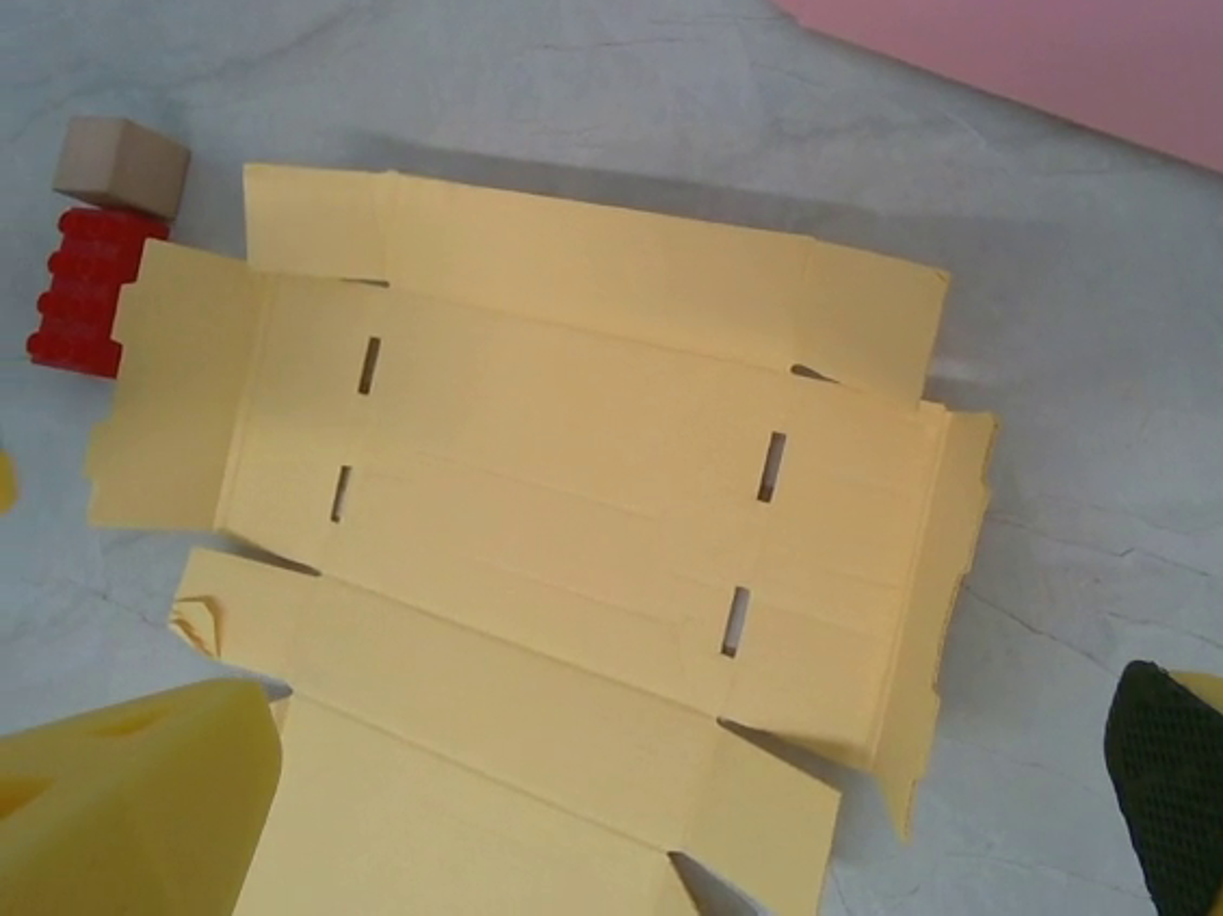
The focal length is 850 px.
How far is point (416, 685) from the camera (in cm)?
26.9
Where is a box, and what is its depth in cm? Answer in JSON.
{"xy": [563, 462], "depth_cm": 26.3}
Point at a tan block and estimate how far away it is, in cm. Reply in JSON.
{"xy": [120, 159], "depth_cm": 31.4}
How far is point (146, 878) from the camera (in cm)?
7.3
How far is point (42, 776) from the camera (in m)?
0.069
